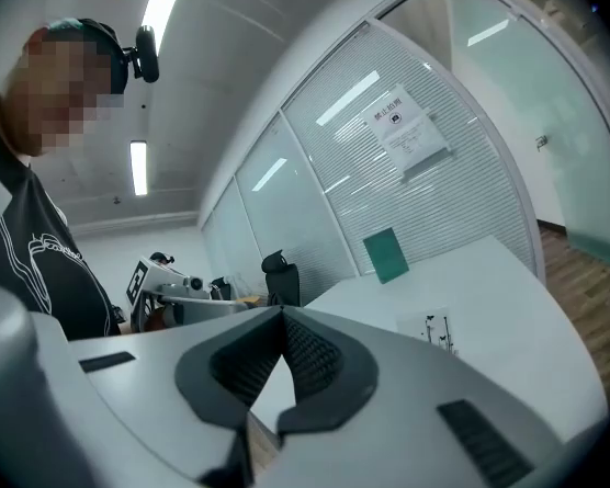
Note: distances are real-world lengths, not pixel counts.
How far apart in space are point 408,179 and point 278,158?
1.199m

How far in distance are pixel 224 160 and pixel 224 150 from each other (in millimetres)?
158

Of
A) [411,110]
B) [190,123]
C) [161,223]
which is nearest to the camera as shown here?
[411,110]

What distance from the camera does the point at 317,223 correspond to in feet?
4.538

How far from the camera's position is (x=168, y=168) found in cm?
250.2

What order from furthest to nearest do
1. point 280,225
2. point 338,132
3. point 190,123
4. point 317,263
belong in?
1. point 190,123
2. point 280,225
3. point 317,263
4. point 338,132

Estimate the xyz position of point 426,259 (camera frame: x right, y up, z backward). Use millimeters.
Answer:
(700, -99, -861)

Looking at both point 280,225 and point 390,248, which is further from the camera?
point 280,225

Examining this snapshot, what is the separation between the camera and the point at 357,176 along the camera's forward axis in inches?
42.33

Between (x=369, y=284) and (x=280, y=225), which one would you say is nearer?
(x=369, y=284)

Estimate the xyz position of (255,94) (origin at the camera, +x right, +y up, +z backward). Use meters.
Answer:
(-0.563, 1.793, -1.468)

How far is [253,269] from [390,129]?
211.2 cm

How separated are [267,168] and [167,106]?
1.991 m

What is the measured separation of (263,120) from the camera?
147.3 cm

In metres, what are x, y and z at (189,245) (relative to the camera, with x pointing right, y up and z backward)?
(-2.706, -0.073, -3.339)

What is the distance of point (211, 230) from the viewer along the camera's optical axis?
304.6 cm

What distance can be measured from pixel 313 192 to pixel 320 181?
0.116 meters

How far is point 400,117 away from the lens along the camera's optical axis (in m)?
0.769

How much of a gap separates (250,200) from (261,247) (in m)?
0.610

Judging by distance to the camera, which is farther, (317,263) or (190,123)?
(190,123)

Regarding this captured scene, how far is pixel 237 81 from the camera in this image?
63.19 inches

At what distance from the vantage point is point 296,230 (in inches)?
61.35

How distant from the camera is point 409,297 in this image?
0.584 m
